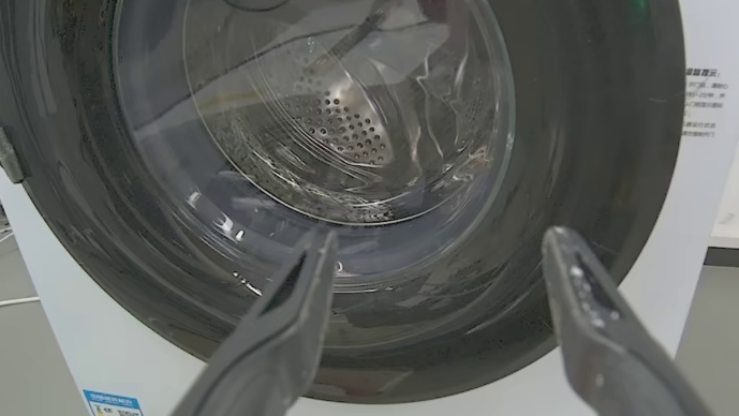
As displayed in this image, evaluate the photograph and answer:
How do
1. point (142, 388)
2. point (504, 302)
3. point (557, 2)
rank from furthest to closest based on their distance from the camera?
point (142, 388) > point (504, 302) > point (557, 2)

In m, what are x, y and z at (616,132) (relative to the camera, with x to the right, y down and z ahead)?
(0.150, -0.047, 0.307)

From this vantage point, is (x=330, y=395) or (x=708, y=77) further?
(x=330, y=395)

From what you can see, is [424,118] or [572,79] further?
[424,118]

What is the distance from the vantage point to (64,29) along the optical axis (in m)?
0.395

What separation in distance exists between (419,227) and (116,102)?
10.06 inches

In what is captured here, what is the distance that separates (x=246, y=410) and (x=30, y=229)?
1.740ft

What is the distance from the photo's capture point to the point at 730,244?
0.969m

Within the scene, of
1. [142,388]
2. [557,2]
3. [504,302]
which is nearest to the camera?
[557,2]

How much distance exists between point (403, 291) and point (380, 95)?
0.160 metres

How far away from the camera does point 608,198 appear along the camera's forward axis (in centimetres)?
32.3

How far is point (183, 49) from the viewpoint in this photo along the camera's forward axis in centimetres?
42.8

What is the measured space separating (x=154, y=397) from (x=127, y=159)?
0.976ft

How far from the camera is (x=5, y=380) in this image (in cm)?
87.8

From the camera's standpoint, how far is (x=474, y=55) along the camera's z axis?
0.360 meters

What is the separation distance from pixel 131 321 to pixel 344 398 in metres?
0.236

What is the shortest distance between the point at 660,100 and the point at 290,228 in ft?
1.052

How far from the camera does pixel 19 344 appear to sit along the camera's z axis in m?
0.953

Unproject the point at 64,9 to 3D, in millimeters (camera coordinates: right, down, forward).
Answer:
(-212, -139, 388)

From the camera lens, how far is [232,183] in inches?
18.92

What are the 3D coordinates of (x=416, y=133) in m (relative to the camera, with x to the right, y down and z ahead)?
(0.038, -0.061, 0.428)

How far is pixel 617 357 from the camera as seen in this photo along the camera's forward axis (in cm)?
7.3
